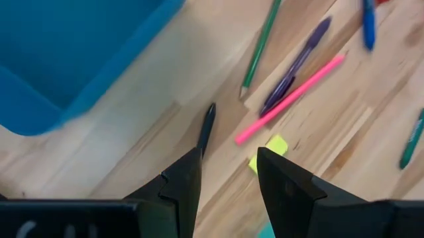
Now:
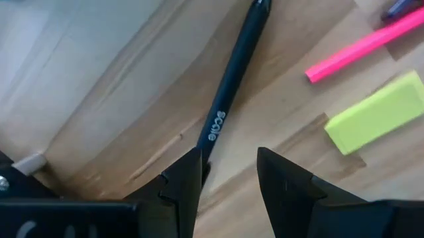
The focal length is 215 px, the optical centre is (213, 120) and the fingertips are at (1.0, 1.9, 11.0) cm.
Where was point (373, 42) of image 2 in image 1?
[260, 123]
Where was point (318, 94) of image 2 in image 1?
[242, 149]
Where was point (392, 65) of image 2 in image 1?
[269, 132]
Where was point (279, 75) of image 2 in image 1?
[223, 142]
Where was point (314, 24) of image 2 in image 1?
[234, 118]
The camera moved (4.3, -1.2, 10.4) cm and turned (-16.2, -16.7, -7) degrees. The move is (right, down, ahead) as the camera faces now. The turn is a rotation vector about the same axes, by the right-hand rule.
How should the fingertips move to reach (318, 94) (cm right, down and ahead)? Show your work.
In image 1: (242, 149)
Lens distortion: small
Without the rotation = (242, 149) rotated by (16.2, 16.7, 7) degrees = (310, 95)
Parallax in x = 310 - 318 = -8 px, too small to triangulate
Depth by eye ≈ 11.4 cm
Right of the camera = (x - centre x) × depth / focal length = (318 - 213) × 11.4 / 215 = 5.6 cm
Down from the camera = (y - centre y) × depth / focal length = (94 - 120) × 11.4 / 215 = -1.4 cm
Offset = (right, down, depth) - fingertips = (5.6, -1.4, 11.4) - (1.0, 1.9, 11.0) = (4.6, -3.3, 0.4) cm
Would closing now pinch that exact spot? no
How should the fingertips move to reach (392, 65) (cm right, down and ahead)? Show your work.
In image 1: (269, 132)
Lens distortion: small
Without the rotation = (269, 132) rotated by (16.2, 16.7, 7) degrees = (348, 80)
Parallax in x = 348 - 392 = -44 px
Pixels from centre = 348 - 213 = 135 px
Depth = (focal length × move right - pixels from centre × move ahead) / parallax = (215 × 4.3 - 135 × 10.4) / (-44) = (924.5 - 1404) / (-44) = -479.5 / (-44) = 10.9 cm
Right of the camera = (x - centre x) × depth / focal length = (392 - 213) × 10.9 / 215 = 9.1 cm
Down from the camera = (y - centre y) × depth / focal length = (65 - 120) × 10.9 / 215 = -2.8 cm
Offset = (right, down, depth) - fingertips = (9.1, -2.8, 10.9) - (1.0, 1.9, 11.0) = (8.1, -4.7, -0.1) cm
Would closing now pinch that exact spot? no
